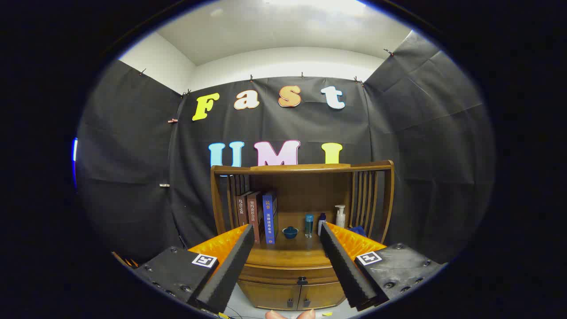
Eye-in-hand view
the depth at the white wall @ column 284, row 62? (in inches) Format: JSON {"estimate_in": 47}
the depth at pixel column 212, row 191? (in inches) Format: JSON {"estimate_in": 15}
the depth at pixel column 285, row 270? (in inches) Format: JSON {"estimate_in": 14}
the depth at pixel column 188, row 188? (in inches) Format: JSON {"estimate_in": 41}
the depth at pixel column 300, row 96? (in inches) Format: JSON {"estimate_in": 42}
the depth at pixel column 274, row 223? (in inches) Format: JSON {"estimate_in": 23}
